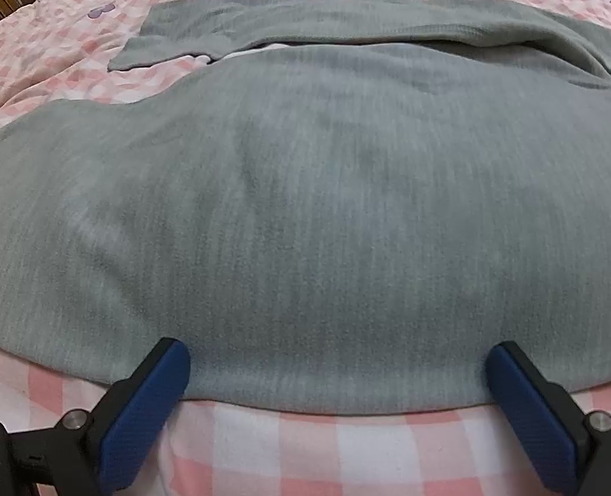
Prompt: what's the real distance point <329, 174> to the bed at <352, 472>
Response: About 8.7 centimeters

Prompt: The bed at <352, 472>: less than 20 centimeters from camera? Yes or no?
Response: Yes

Prompt: Point <116, 268> — depth?
Response: About 10.2 centimeters

Prompt: Where along the depth axis is point <437, 164>, counting from the camera?
Response: About 11.3 centimeters

Prompt: What distance is point <467, 302> from the camera at?
Response: About 9.5 centimeters

Prompt: Need the closer of point <329, 174> and point <531, 388> to the camera.
Response: Point <531, 388>

Prompt: Next: point <163, 163> or point <395, 22>, which is closer to the camera?
Response: Point <163, 163>

